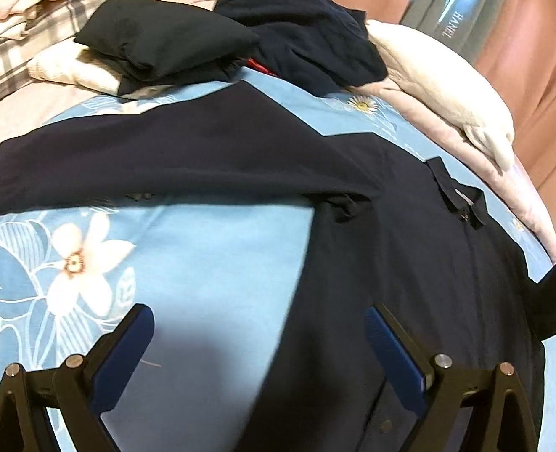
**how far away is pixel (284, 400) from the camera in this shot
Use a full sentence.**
Pixel (284, 400) has a depth from the camera of 0.13 meters.

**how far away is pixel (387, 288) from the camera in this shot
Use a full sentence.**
Pixel (387, 288) has a depth from the camera of 0.21 meters.

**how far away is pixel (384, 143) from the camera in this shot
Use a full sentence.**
Pixel (384, 143) has a depth from the camera of 0.38 meters.

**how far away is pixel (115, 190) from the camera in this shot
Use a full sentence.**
Pixel (115, 190) has a depth from the camera of 0.18 meters.

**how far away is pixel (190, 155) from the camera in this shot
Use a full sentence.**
Pixel (190, 155) has a depth from the camera of 0.23 meters.

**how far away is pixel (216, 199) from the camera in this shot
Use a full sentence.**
Pixel (216, 199) has a depth from the camera of 0.22 meters.

